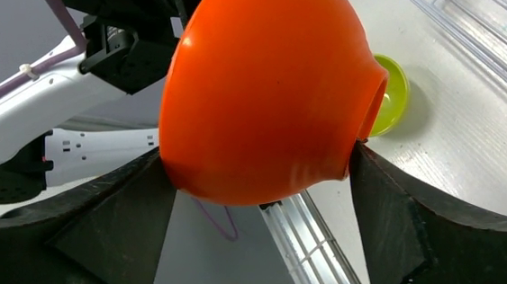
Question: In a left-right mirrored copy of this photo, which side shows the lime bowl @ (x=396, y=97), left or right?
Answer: Left.

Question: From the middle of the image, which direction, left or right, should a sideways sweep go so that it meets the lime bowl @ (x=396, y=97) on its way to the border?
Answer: Right.

